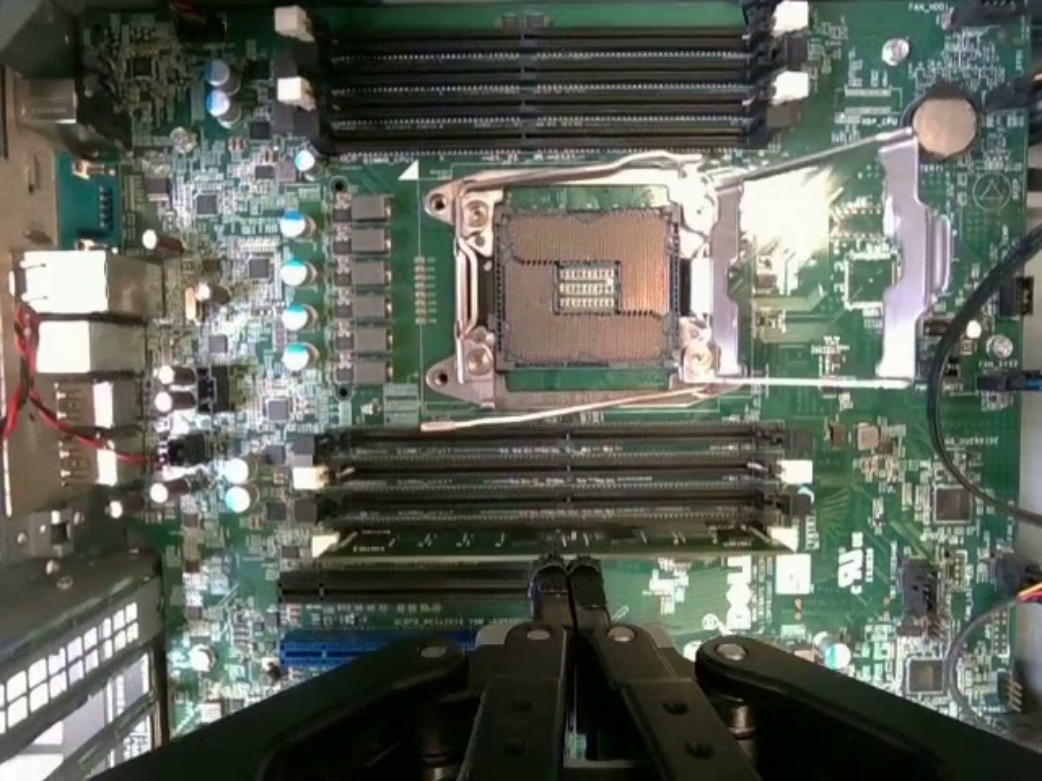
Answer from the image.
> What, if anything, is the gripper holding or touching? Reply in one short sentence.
The closed gripper doesn't appear to be holding anything, though its tips are close to the edge of a memory slot.
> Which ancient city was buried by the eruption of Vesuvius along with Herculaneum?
Pompeii
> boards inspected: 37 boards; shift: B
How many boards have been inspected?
37 boards
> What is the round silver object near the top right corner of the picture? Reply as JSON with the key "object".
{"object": "coin cell battery"}
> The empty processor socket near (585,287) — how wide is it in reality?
5.6 centimeters
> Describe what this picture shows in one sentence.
A black robot gripper reaches over a green computer circuit board with an open, empty processor socket, long black slots above and below it, and metal ports along the left side.
